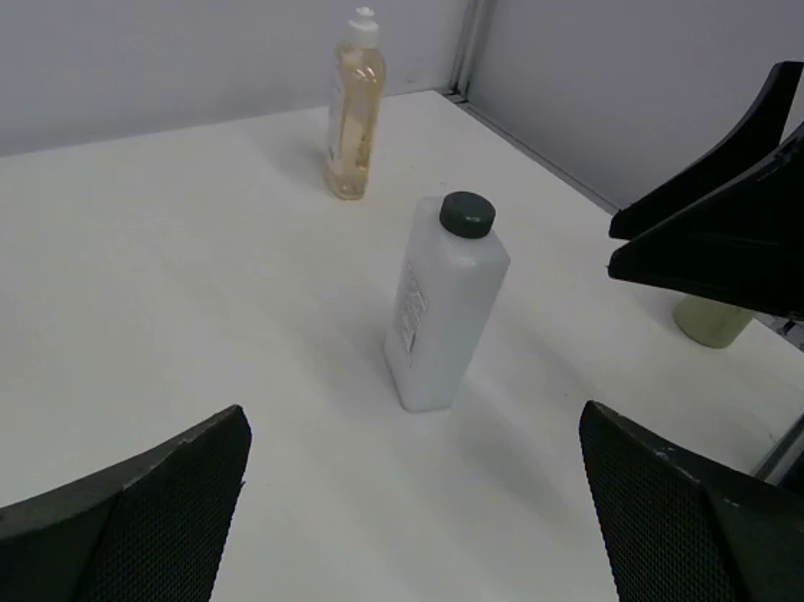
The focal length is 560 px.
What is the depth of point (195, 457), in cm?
11.3
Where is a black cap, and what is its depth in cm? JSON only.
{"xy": [467, 215], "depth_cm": 36.4}
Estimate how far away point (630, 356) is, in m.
0.571
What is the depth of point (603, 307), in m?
0.616
